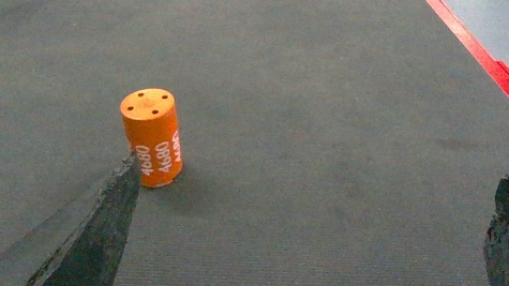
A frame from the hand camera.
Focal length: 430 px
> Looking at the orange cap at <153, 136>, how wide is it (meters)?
Around 0.041 m
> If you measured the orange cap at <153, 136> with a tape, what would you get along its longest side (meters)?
Around 0.088 m
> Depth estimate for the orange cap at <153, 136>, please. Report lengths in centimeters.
Around 35.3 cm
